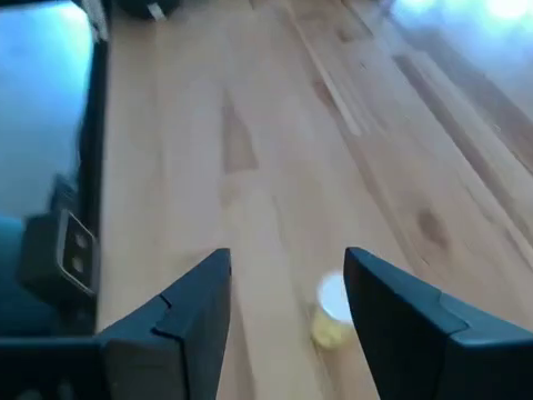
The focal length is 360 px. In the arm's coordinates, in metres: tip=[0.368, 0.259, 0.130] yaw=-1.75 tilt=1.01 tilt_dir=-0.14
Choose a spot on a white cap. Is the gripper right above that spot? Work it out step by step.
White cap: at (332, 298)
Going straight down, the gripper lands at: (290, 366)
Gap right in the picture ≈ 0.022 m
Gap up in the picture ≈ 0.018 m
Picture right, in the arm's axes = (cos(yaw), sin(yaw)) = (cos(-1.75), sin(-1.75)) = (-0.178, -0.984)
Picture up, in the arm's axes = (-sin(yaw), cos(yaw)) = (0.984, -0.178)
Move = gap right × picture right + gap up × picture up = 0.022 × (-0.178, -0.984) + 0.018 × (0.984, -0.178) = (0.014, -0.025) m
Goal = tip + move = (0.368, 0.259) + (0.014, -0.025) = (0.382, 0.234) m
Distance to move = √(0.014² + (-0.025)²) = 0.029 m
Lined up (within 0.02 m)? 0.029 ≥ 0.02, so no
